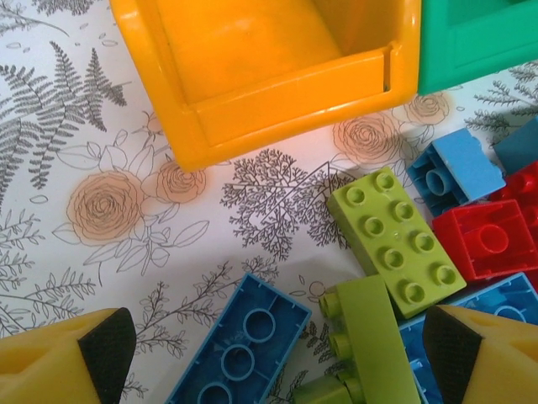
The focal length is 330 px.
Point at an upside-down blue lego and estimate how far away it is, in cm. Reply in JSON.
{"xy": [239, 353], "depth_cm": 13.4}
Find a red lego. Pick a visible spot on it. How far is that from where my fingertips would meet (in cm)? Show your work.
Where the fingertips would meet: pixel (278, 322), depth ≈ 9.4 cm
Red lego: pixel (492, 240), depth ≈ 14.4 cm
Ahead = object depth - fingertip depth = 14.4 - 9.4 = 5.0 cm
Right of the fingertips ≈ 9.6 cm
Down from the fingertips ≈ -1.8 cm
Straight-line distance = √(ahead² + right² + down²) = √(5.0² + 9.6² + (-1.8)²) = 11.0 cm
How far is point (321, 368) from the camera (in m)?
0.147
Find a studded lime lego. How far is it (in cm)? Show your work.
Location: (395, 240)
Edge pixels: (361, 264), (425, 221)
Span in the image = √((425 - 361)² + (264 - 221)²) = 77 px
Actual span ≈ 3.5 cm
Distance from the camera = focal length · actual span / span in the image = 330 · 3.5 / 77 = 15.0 cm
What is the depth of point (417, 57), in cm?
15.2
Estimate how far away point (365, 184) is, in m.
0.154
